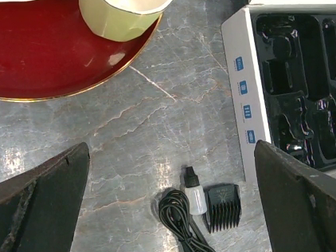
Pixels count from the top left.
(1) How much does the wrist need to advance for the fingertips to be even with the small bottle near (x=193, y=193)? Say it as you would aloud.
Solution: seven centimetres
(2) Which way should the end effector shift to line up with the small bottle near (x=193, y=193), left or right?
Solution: right
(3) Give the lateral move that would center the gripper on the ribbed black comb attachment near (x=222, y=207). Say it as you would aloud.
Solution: six centimetres to the right
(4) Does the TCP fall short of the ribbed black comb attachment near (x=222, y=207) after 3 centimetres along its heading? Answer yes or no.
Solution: yes
